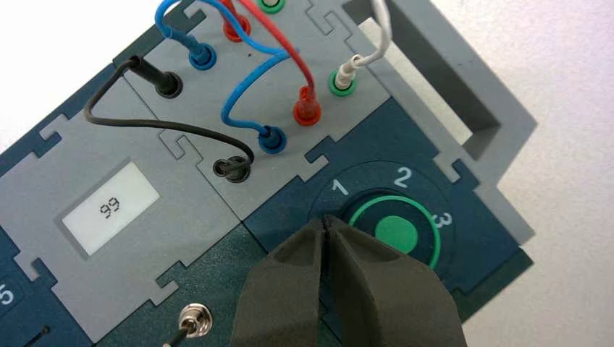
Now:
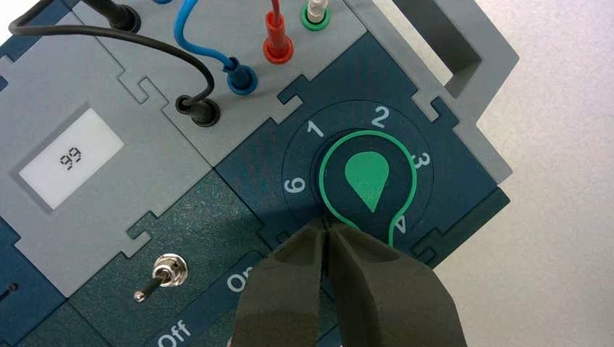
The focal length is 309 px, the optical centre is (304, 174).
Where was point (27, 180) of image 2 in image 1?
[69, 227]
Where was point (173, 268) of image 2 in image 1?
[198, 319]
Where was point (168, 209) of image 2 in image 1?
[196, 259]
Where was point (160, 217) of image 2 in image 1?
[188, 267]
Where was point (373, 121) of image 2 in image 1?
[396, 181]
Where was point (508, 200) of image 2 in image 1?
[531, 261]
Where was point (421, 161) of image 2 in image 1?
[443, 221]
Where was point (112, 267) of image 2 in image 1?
[140, 315]
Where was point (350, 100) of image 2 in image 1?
[374, 160]
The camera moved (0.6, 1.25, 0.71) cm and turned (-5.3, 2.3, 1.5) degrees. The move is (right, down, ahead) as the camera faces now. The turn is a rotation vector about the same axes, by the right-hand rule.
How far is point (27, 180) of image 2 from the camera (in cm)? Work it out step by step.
Match in image 1: (69, 227)
Lens distortion: small
Without the rotation = (69, 227) rotated by (5.3, -2.3, -1.5) degrees = (53, 206)
Disparity in x = 53 - 27 = 26 px
Pixels from centre = 53 - 304 = -251 px
Depth = (focal length * move right - pixels from centre * move ahead) / disparity = (309 * 0.6 - (-251) * 0.71) / 26 = (185.4 - (-178.21)) / 26 = 363.61 / 26 = 14.0 cm
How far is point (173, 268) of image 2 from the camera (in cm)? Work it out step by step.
Match in image 1: (198, 319)
Lens distortion: small
Without the rotation = (198, 319) rotated by (5.3, -2.3, -1.5) degrees = (192, 290)
Disparity in y = 290 - 268 = 22 px
Pixels from centre = 290 - 174 = 116 px
Depth = (focal length * move down - pixels from centre * move ahead) / disparity = (309 * 1.25 - 116 * 0.71) / 22 = (386.25 - 82.36) / 22 = 303.89 / 22 = 13.8 cm
